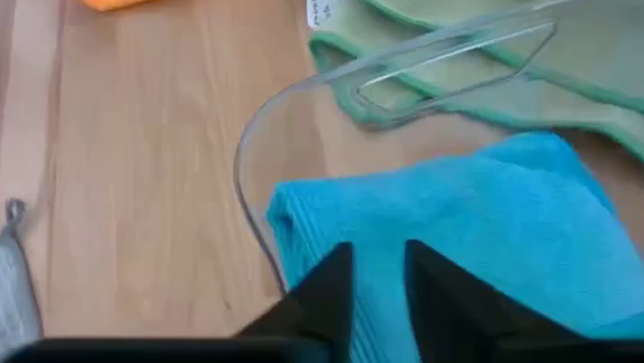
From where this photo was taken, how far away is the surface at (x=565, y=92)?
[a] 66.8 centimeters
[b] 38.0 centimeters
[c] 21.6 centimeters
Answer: c
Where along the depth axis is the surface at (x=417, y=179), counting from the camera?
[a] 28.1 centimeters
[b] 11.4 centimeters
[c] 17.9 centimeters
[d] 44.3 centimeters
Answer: c
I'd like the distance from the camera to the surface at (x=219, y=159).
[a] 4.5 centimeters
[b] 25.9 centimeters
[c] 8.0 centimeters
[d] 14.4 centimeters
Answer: b
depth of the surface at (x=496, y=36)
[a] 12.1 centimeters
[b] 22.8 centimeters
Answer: b
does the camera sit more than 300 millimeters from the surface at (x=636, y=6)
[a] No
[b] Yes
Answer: a
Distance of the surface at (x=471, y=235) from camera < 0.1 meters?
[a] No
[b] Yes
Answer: a
